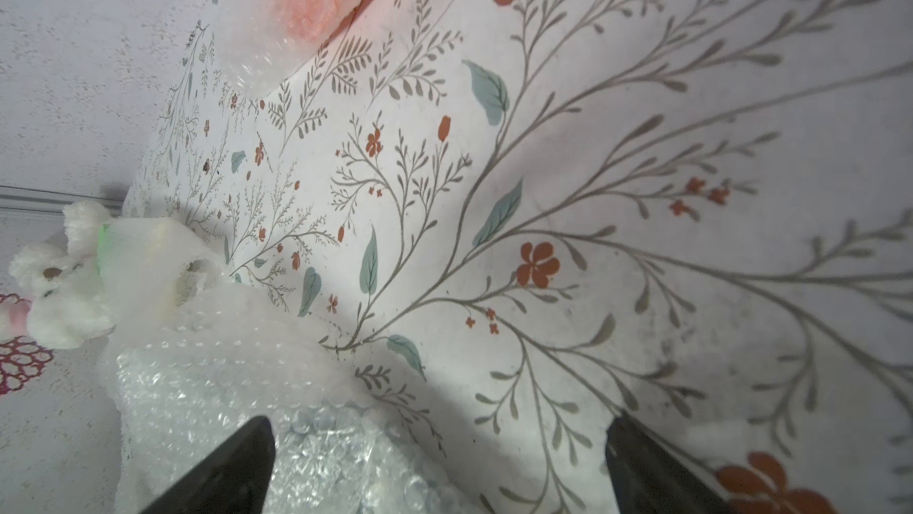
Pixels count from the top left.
Q1. Q: in the gripper frame, how should the end effector translate to align with the bubble wrap at x=359, y=495, in inches? No need to be exact. Number only. Positive means right and down.
A1. [-1, 2]

Q2. Determine if the end effector, advanced 1.5 inches along its pointing direction, would still be short of the bubble wrap at x=359, y=495.
A2. No

